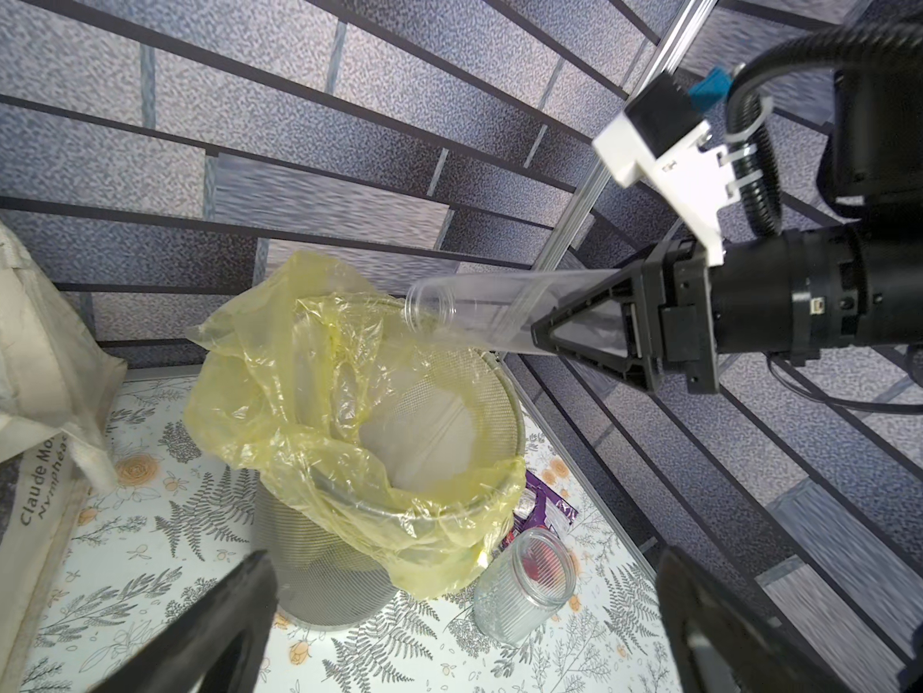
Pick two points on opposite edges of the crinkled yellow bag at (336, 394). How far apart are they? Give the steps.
True size ≈ 26.0 cm
Endpoints: (217, 310), (512, 518)
Size in pixels = √((512 − 217)² + (518 − 310)²) = 361 px
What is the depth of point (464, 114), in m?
0.569
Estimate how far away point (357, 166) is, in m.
0.538
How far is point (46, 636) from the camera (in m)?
0.329
